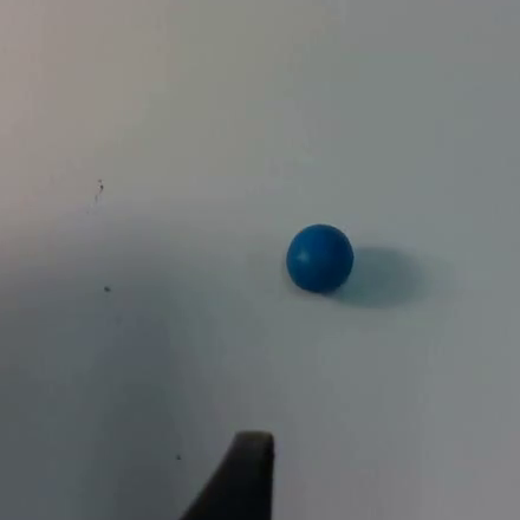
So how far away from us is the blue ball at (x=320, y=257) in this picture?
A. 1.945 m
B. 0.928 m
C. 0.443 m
C. 0.443 m
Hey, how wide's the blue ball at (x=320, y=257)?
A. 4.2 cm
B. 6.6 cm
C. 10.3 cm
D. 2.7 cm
A. 4.2 cm
